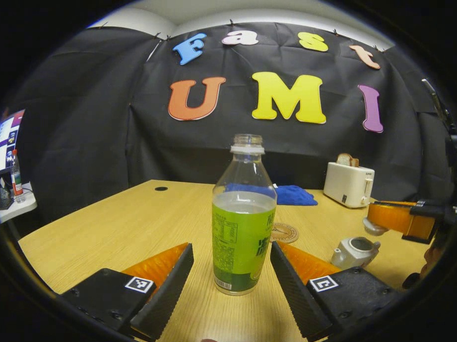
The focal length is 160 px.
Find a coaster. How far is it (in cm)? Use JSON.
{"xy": [284, 233], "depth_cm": 28.6}
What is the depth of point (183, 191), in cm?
57.1
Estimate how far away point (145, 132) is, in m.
0.668
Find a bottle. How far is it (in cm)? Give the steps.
Pixel: (244, 195)
Edges: (212, 214), (274, 215)
Span in pixels = sqrt((274 - 212)^2 + (215 - 214)^2) = 62 px
Actual span ≈ 4.7 cm
Distance from the camera = focal length * actual span / span in pixels = 160 * 4.7 / 62 = 12.1 cm
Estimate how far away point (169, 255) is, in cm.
11.5
